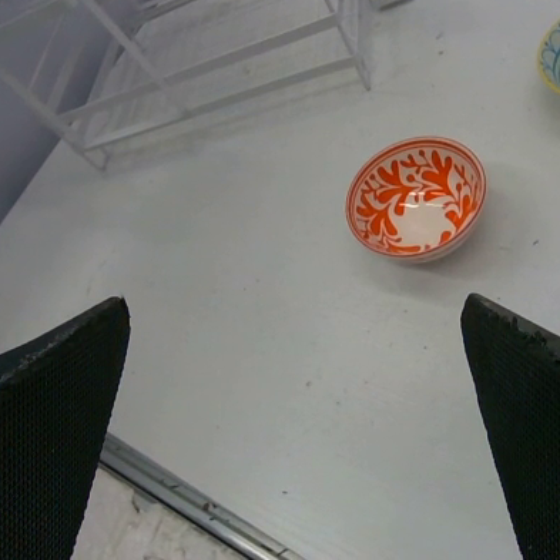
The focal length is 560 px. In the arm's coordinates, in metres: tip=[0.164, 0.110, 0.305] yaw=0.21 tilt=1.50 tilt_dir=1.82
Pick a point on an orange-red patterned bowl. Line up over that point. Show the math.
Orange-red patterned bowl: pixel (418, 195)
Going straight down, the gripper lands at: (497, 486)
Offset right in the image ~ -0.019 m
Offset up in the image ~ 0.233 m
Image right, in the arm's axes = (cos(yaw), sin(yaw)) = (cos(0.21), sin(0.21)) = (0.978, 0.208)
Image up, in the arm's axes = (-sin(yaw), cos(yaw)) = (-0.208, 0.978)
Move = offset right * image right + offset up * image up = -0.019 * (0.978, 0.208) + 0.233 * (-0.208, 0.978) = (-0.067, 0.224) m
New position = tip + move = (0.164, 0.110) + (-0.067, 0.224) = (0.097, 0.334) m
Length of the move = sqrt((-0.067)**2 + 0.224**2) = 0.234 m
Lined up already (within 0.02 m)? 0.234 >= 0.02, so no
